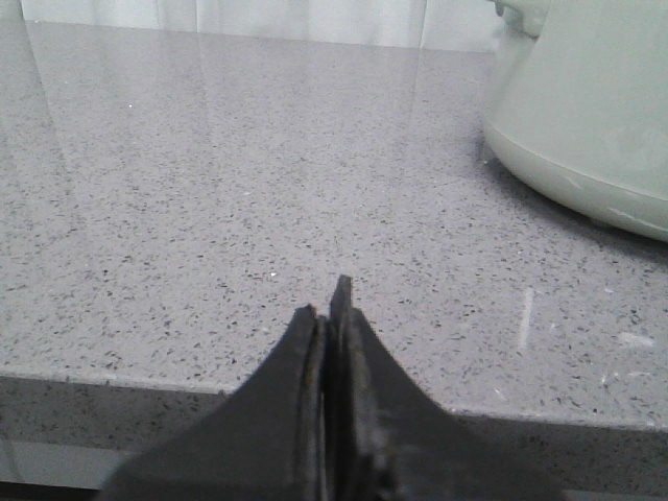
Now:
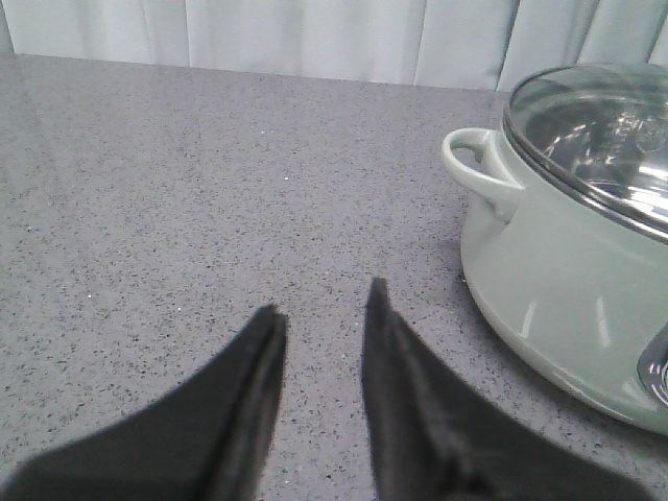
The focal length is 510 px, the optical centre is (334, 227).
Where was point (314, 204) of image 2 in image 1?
[324, 113]
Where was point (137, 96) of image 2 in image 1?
[143, 48]
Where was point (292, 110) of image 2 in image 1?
[299, 60]
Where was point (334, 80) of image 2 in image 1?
[340, 45]
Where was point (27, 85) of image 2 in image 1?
[34, 39]
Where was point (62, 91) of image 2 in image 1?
[68, 43]
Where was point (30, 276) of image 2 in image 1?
[25, 147]
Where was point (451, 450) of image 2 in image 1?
on the gripper
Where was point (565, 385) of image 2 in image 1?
[608, 206]
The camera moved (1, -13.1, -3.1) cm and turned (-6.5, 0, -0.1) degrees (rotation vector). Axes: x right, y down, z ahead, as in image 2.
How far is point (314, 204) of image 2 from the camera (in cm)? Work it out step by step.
Match in image 1: (324, 113)
Lens distortion: small
Without the rotation = (324, 113) rotated by (6.5, 0, 0.1) degrees = (324, 50)
Shift in y = 50 − 204 = -154 px
Pixels from centre = 50 − 227 = -177 px
Depth = (focal length × move down − pixels from centre × move ahead) ÷ shift = (510 × (-13.1) − (-177) × (-3.1)) ÷ (-154) = (-6681 − 548.7) ÷ (-154) = -7229.7 ÷ (-154) = 46.9 cm
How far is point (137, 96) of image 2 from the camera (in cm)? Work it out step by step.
Match in image 1: (143, 48)
Lens distortion: small
Without the rotation = (143, 48) rotated by (6.5, 0, 0.1) degrees = (134, -20)
Shift in y = -20 − 96 = -116 px
Pixels from centre = -20 − 227 = -247 px
Depth = (focal length × move down − pixels from centre × move ahead) ÷ shift = (510 × (-13.1) − (-247) × (-3.1)) ÷ (-116) = (-6681 − 765.7) ÷ (-116) = -7446.7 ÷ (-116) = 64.2 cm
